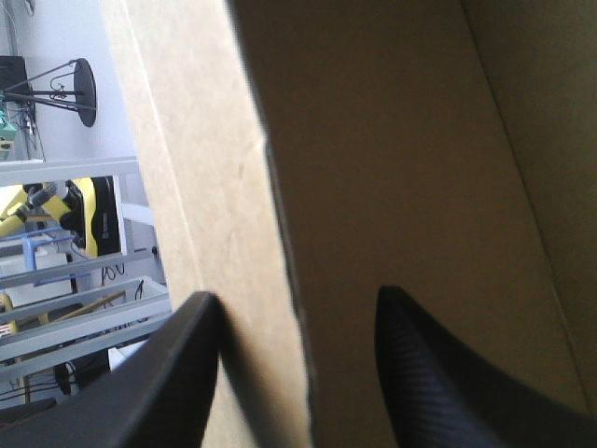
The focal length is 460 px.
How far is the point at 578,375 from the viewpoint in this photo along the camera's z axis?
20.0 cm

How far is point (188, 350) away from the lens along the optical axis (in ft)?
0.29

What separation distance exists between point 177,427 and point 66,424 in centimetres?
2.3

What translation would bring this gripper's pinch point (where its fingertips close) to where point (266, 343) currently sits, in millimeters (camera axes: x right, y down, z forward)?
(-8, 0, -19)

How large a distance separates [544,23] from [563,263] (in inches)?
3.99

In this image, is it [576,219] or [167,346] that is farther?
[576,219]

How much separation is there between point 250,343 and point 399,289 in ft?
0.13

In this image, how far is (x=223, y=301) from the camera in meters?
0.12

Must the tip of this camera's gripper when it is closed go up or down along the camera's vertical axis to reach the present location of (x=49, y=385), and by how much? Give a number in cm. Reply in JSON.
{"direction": "down", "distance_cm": 79.1}

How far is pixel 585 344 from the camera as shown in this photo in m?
0.20

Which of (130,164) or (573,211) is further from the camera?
(130,164)

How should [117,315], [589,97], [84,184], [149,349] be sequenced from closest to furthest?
[149,349], [589,97], [117,315], [84,184]

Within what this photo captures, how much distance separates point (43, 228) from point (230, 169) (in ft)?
13.05

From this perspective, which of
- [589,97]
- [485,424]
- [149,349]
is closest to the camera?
[485,424]

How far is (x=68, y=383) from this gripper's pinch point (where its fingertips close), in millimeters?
2345

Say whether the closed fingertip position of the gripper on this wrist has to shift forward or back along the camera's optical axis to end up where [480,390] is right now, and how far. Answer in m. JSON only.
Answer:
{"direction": "back", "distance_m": 0.048}

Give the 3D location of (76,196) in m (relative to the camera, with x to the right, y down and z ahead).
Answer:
(-1.563, -0.033, 3.330)

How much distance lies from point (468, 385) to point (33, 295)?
3764 millimetres

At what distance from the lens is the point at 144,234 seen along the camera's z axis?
10.039 ft

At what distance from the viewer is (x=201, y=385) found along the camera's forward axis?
100mm

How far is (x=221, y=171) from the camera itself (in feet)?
0.35

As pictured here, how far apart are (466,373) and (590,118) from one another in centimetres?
15.3

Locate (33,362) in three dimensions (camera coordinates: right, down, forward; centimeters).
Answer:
(-102.2, 63.4, 182.5)

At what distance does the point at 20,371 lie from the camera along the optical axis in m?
1.80

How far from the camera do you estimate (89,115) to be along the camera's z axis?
138.29 inches

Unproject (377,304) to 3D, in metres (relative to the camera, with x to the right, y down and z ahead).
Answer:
(0.022, 0.027, 0.121)

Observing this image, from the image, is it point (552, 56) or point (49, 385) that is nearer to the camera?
point (552, 56)
